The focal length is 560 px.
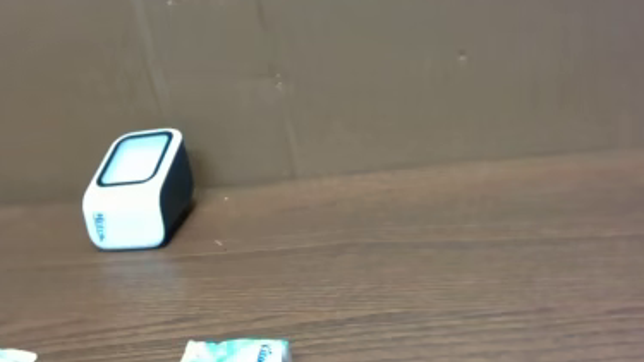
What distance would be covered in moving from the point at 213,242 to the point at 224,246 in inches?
0.65

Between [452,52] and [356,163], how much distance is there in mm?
157

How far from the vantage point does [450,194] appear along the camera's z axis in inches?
21.75

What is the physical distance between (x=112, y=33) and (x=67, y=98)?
0.365 feet

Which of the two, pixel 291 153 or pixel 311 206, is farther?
pixel 291 153

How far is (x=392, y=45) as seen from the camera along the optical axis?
57.5cm

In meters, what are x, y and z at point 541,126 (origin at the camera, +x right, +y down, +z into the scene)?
(0.221, -0.055, 0.587)

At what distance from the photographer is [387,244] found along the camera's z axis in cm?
48.7

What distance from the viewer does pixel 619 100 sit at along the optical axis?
565mm

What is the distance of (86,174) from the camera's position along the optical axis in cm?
71.3

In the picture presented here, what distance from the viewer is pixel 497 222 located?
0.491m

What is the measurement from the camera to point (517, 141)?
1.961 ft

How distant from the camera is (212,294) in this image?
0.459m

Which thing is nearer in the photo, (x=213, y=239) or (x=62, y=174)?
(x=213, y=239)

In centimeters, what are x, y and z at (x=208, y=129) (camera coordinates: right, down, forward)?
(-13.4, -6.0, 65.1)

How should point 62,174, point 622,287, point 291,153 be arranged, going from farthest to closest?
1. point 62,174
2. point 291,153
3. point 622,287

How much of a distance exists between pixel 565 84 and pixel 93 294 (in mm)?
492

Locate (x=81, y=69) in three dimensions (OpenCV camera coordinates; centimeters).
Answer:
(-28.7, -13.3, 64.7)

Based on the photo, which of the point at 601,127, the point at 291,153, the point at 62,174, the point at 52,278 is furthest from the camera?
the point at 62,174

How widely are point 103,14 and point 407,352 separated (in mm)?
490

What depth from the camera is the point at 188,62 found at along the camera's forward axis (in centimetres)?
61.9

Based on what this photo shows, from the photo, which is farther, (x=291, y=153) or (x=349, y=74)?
(x=291, y=153)

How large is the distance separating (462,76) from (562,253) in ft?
0.714
